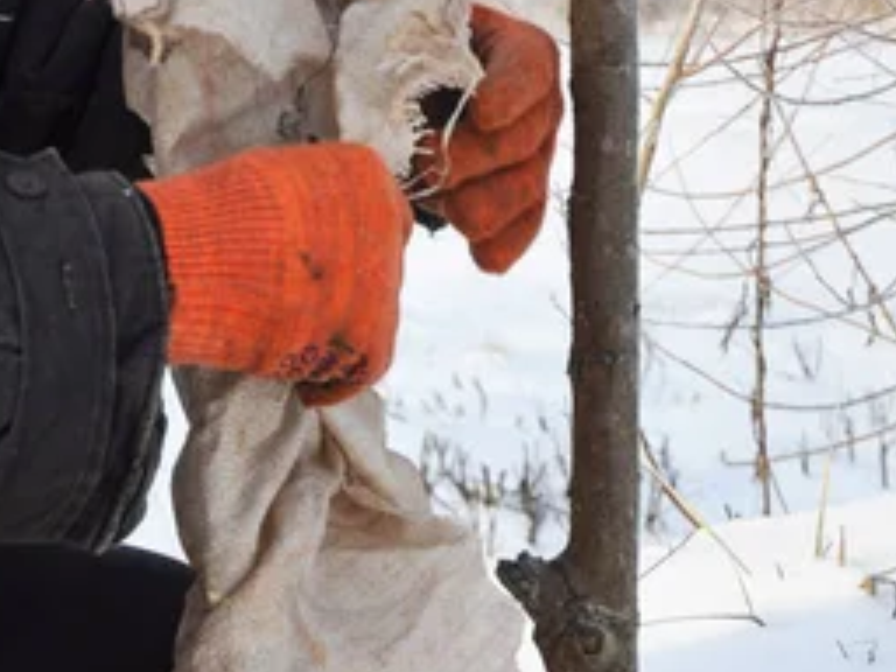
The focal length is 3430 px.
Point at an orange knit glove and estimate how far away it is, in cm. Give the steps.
Position in the image: (285, 267)
Opposite edges: (176, 176), (390, 355)
Size in pixels = sqrt((390 - 176)^2 + (355 - 176)^2) = 279 px
True size: about 12.2 cm
Depth = focal length * true size / size in pixels = 3430 * 12.2 / 279 = 150.0 cm
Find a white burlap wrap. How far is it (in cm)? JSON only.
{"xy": [334, 656], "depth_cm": 165.4}
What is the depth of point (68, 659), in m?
1.768
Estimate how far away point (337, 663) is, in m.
1.655
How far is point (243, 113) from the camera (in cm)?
162.3
